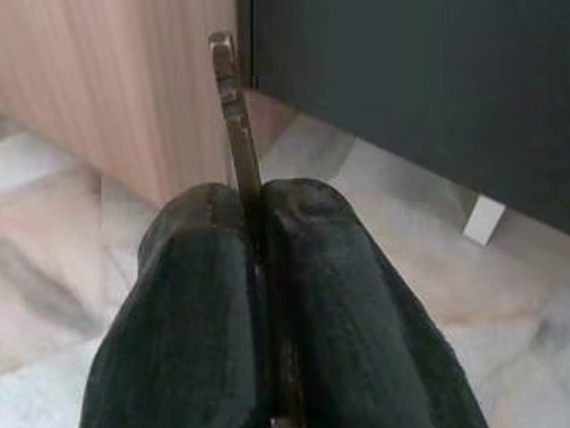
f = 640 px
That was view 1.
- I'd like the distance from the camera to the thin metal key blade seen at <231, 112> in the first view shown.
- 9.6 centimeters
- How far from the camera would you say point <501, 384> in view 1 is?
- 90.5 centimeters
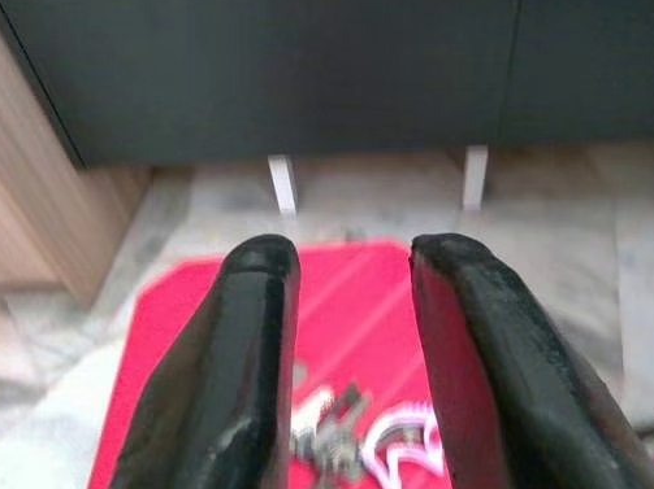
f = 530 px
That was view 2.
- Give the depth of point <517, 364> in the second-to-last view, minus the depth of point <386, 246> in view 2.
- 45.0 centimeters
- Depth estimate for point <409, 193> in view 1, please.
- 107.7 centimeters
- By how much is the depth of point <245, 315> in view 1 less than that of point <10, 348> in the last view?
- 93.6 centimeters
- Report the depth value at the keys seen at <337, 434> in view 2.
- 34.5 centimeters
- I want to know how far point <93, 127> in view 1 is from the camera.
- 86.0 centimeters
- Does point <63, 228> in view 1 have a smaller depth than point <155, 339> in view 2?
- no
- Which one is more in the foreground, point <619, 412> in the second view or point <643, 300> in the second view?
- point <619, 412> in the second view
